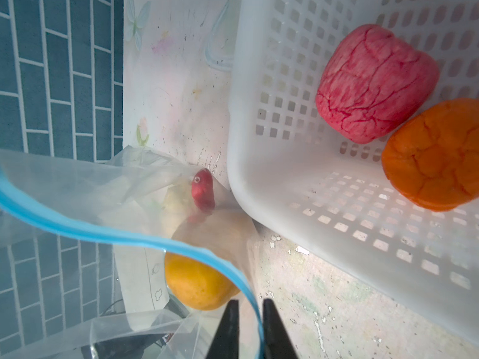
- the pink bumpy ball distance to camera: 12.8 cm
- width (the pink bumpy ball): 6.2 cm
